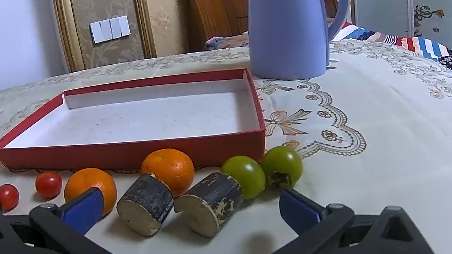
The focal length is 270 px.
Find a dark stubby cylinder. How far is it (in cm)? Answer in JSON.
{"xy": [213, 199], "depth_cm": 16.2}
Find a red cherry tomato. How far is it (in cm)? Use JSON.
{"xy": [6, 192], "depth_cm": 20.7}
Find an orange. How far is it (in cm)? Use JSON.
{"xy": [170, 165], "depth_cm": 20.7}
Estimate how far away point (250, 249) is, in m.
0.152
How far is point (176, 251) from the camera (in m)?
0.159
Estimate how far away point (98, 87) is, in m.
0.425
